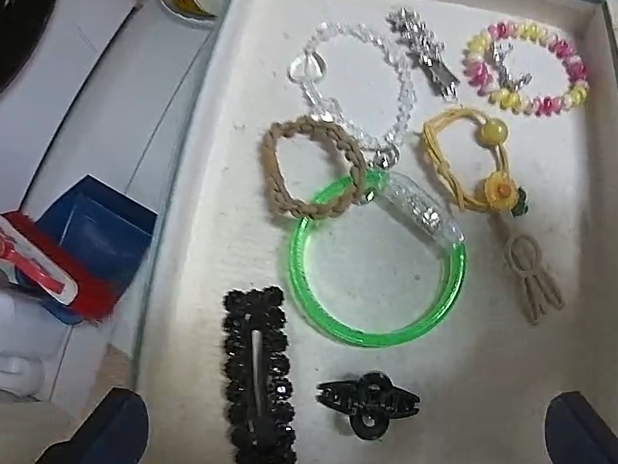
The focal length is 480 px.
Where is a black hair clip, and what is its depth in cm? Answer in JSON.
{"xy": [259, 410], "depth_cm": 19.8}
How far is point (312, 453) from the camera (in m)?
0.20
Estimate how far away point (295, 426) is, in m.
0.20
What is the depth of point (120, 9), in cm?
86.8
